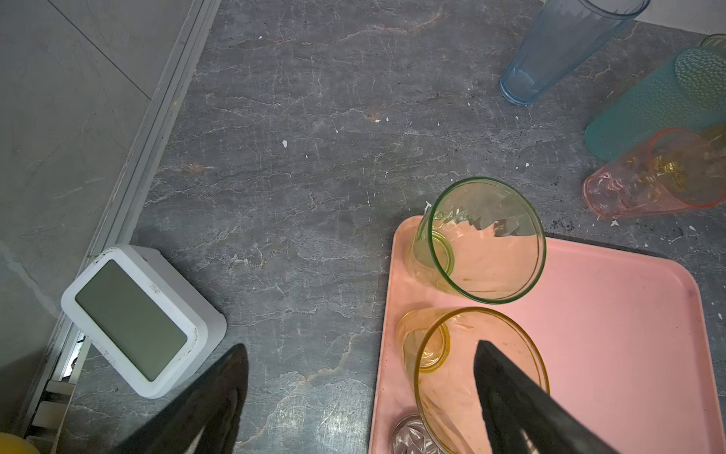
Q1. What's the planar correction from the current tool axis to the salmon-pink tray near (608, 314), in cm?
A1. right by 30 centimetres; down by 15 centimetres

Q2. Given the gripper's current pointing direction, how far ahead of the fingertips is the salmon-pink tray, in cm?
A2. 16 centimetres

